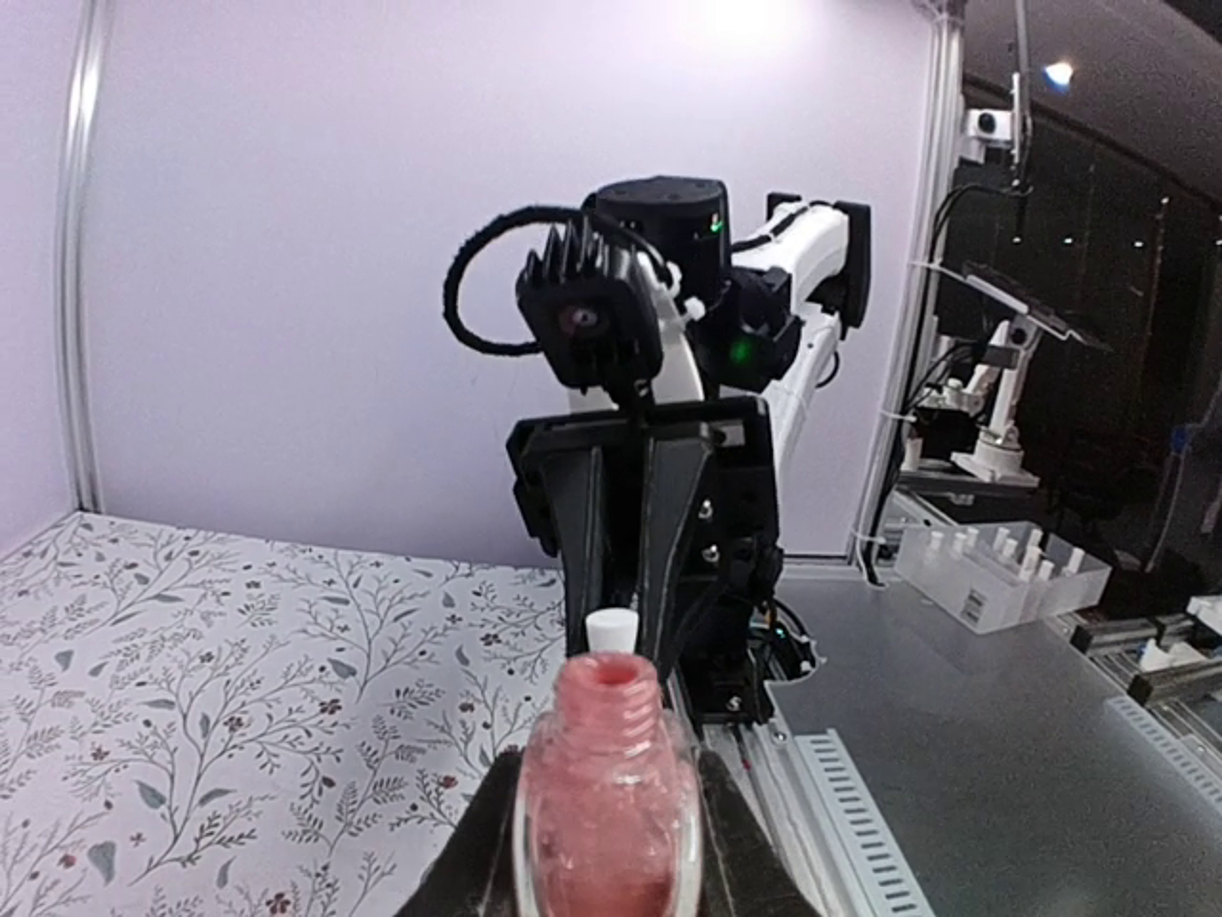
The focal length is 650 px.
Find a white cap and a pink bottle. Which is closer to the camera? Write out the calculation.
White cap: at (608, 625), depth ~ 18.0 cm
Pink bottle: at (608, 793), depth ~ 6.6 cm
Compare the depths: 6.6 < 18.0
Answer: pink bottle
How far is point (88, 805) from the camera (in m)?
0.28
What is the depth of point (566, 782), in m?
0.07
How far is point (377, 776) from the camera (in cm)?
37.4
